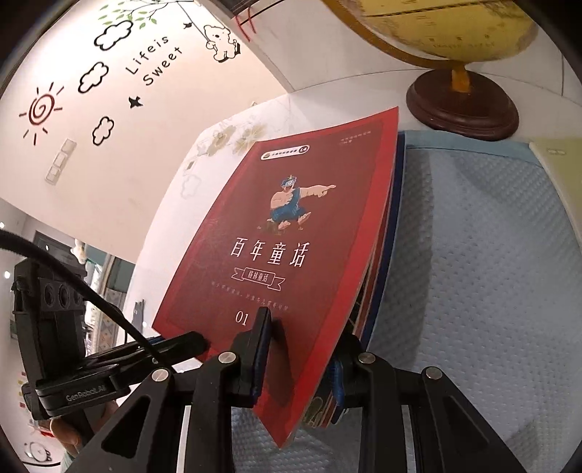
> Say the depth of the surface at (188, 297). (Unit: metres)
Somewhere near 0.163 m.
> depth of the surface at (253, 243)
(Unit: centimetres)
Estimated at 15.4 cm.
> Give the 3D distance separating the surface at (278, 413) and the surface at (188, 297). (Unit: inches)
roughly 4.4 in
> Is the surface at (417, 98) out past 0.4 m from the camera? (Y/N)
N.
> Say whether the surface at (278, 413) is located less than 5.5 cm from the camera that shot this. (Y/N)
N.
